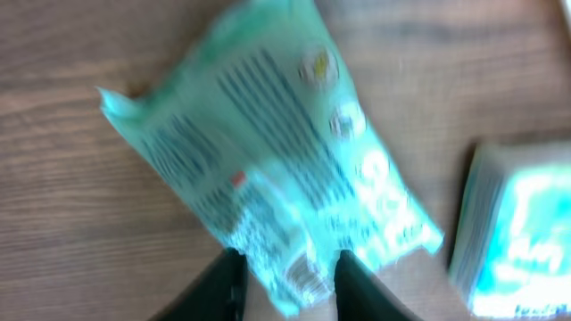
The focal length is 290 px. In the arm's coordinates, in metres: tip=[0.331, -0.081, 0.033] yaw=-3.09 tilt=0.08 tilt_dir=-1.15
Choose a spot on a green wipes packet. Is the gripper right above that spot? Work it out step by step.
Green wipes packet: at (251, 130)
Spot straight below the gripper: (285, 231)
Offset right in the image ≈ -0.011 m
Offset up in the image ≈ 0.041 m
Image right, in the arm's axes = (cos(yaw), sin(yaw)) = (cos(-3.09), sin(-3.09)) = (-0.999, -0.052)
Image up, in the arm's axes = (-sin(yaw), cos(yaw)) = (0.052, -0.999)
Move = offset right * image right + offset up * image up = -0.011 * (-0.999, -0.052) + 0.041 * (0.052, -0.999) = (0.013, -0.040) m
Target = tip + move = (0.331, -0.081) + (0.013, -0.040) = (0.344, -0.121) m
Length of the move = sqrt(0.013^2 + (-0.040)^2) = 0.042 m
Lined up (within 0.02 m)? 0.042 >= 0.02, so no
